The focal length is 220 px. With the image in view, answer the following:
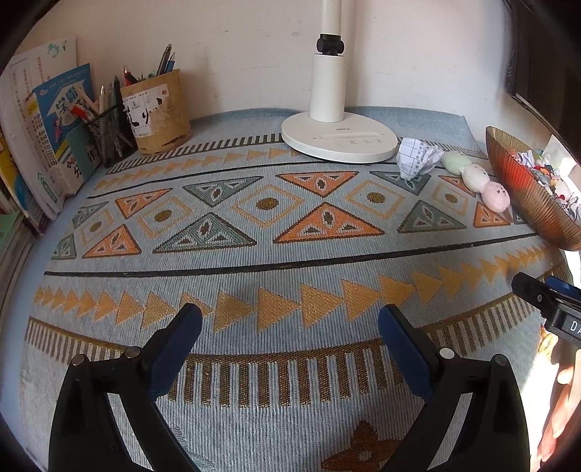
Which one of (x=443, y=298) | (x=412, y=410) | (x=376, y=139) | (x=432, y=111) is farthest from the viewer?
(x=432, y=111)

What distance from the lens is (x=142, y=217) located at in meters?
0.19

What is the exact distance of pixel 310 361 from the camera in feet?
0.35

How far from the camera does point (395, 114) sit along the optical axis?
32.5 cm

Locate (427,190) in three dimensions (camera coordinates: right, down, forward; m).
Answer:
(0.152, -0.056, 0.204)

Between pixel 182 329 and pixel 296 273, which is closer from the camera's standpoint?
pixel 182 329

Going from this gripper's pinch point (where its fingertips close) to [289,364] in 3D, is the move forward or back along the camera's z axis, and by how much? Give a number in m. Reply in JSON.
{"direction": "back", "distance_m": 0.023}

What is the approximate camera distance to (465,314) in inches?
4.55

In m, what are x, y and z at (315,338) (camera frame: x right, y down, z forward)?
(0.015, 0.054, 0.117)

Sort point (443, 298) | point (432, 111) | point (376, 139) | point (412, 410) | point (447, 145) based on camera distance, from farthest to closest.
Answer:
point (432, 111) → point (447, 145) → point (376, 139) → point (443, 298) → point (412, 410)

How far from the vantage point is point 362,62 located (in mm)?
265

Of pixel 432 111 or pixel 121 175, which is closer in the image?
pixel 121 175

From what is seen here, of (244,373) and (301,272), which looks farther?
(301,272)

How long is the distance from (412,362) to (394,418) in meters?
0.05

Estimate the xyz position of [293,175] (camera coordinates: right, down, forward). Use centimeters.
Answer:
(0.6, -6.7, 21.8)

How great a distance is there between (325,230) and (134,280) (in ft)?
0.51

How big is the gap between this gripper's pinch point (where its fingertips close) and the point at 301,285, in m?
0.01

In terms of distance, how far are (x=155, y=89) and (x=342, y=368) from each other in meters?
0.35

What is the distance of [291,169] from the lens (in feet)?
0.74

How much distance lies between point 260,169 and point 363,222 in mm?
121

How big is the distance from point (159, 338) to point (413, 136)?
40.7cm

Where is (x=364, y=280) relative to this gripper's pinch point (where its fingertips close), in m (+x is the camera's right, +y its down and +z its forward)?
(0.050, -0.010, 0.009)

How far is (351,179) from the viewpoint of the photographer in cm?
21.3

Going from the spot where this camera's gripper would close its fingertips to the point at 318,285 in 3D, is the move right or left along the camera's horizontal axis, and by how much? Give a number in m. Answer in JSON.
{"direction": "right", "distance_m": 0.019}

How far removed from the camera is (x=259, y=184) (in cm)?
20.9

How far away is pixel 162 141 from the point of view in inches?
10.34

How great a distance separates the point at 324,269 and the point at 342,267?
0.043 ft
